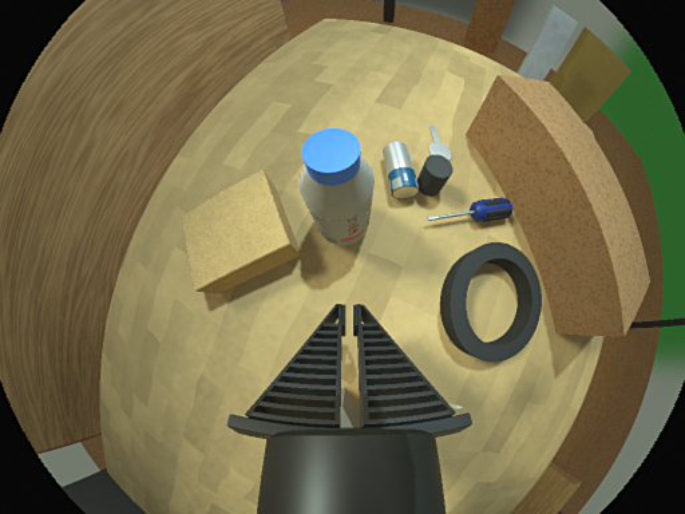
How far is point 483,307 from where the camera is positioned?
18.0 cm

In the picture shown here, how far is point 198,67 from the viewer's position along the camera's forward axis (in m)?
0.27

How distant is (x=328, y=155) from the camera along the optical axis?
0.10 meters

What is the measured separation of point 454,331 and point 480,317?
4.5 cm

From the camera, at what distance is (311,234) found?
0.670ft

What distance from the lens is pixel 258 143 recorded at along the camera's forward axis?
0.764 feet

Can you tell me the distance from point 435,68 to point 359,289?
1.186 ft

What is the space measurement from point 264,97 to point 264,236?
23.6 centimetres

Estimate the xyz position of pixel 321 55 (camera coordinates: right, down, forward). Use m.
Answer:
(-0.035, -0.337, 0.272)

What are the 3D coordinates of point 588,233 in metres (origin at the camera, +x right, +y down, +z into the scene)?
(0.201, -0.019, 0.105)

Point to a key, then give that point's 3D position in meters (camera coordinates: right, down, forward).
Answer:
[438, 145], at (0.106, -0.124, 0.214)

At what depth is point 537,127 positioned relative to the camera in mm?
119

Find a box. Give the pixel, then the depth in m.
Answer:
(238,234), 0.168 m

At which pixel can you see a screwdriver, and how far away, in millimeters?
(484, 210), 178 millimeters

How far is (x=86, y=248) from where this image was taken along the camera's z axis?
21.1 centimetres

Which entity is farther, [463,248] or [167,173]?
[167,173]

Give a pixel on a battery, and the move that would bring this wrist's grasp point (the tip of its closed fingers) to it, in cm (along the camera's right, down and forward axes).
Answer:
(400, 170), offset (4.7, -10.7, 5.8)

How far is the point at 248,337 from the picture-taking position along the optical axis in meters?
0.19

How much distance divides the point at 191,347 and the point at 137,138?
14.41 inches

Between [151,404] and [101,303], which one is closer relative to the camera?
[151,404]

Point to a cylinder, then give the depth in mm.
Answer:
(434, 174), 171 mm

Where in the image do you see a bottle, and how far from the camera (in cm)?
(337, 185), 11.6 cm

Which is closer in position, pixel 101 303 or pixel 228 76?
pixel 101 303
